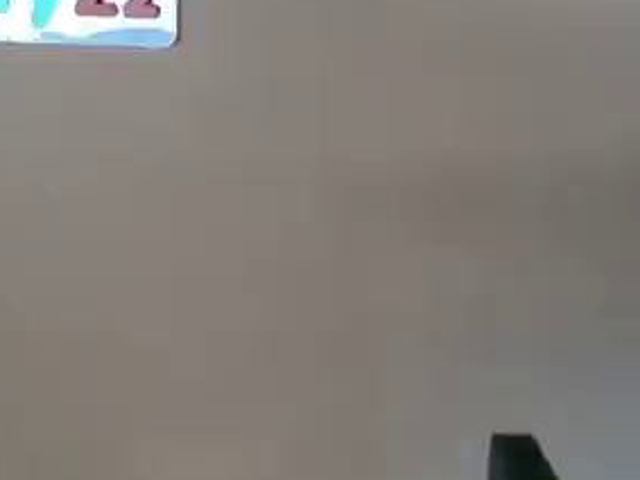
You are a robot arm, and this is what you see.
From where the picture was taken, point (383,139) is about 59 centimetres away.
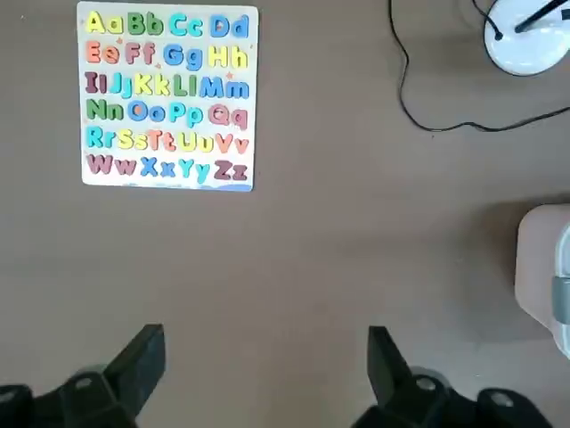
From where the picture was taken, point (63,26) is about 57 centimetres away.
